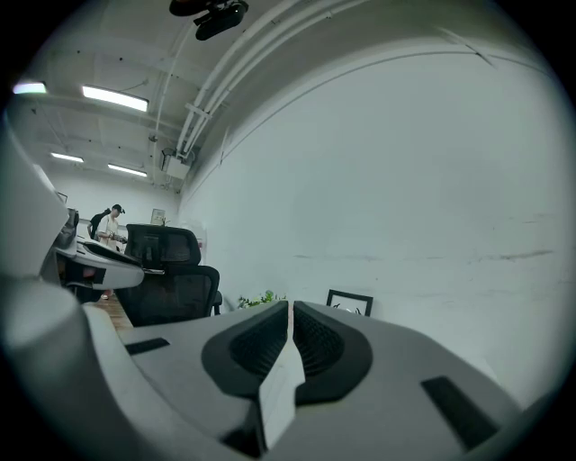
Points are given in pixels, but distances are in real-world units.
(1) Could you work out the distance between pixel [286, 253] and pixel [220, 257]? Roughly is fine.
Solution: 77 centimetres.
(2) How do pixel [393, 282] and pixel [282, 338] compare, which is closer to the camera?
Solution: Pixel [282, 338].
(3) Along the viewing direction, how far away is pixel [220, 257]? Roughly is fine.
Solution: 111 centimetres.
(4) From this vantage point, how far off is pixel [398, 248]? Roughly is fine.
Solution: 34 centimetres.
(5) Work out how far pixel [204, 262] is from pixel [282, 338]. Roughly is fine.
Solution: 165 centimetres.
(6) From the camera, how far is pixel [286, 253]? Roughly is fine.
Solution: 62 centimetres.
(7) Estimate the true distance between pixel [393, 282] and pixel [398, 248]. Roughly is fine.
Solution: 10 centimetres.
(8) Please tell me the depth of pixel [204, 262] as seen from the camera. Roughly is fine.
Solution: 141 centimetres.
